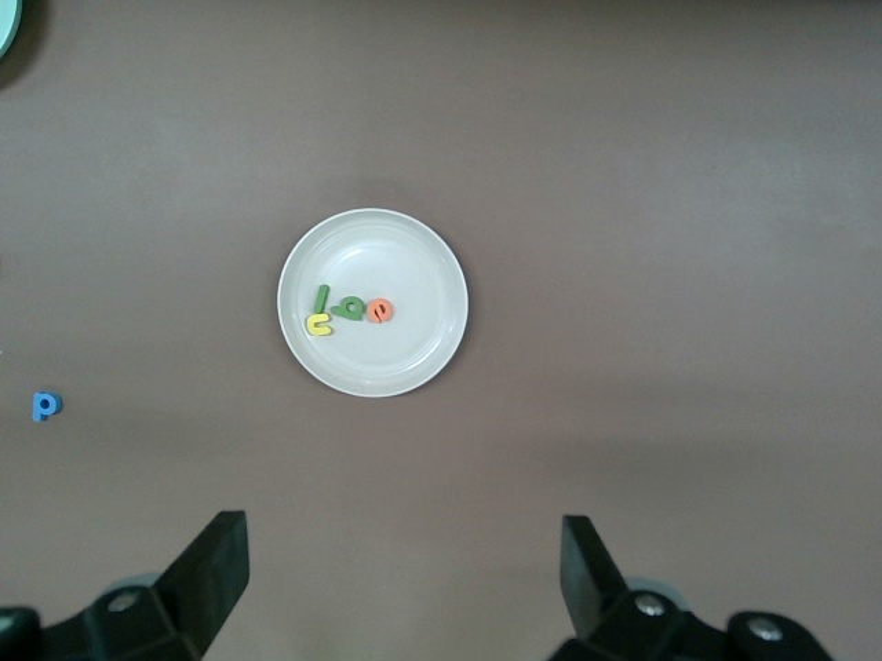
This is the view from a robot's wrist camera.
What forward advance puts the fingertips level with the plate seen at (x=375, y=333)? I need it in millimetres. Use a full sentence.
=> The plate seen at (x=375, y=333) lies ahead of the gripper tips, along the gripper axis, by 423 millimetres.
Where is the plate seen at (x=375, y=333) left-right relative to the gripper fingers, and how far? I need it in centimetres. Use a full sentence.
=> The arm's lateral step to align the jaws with the plate seen at (x=375, y=333) is 6.0 centimetres left.
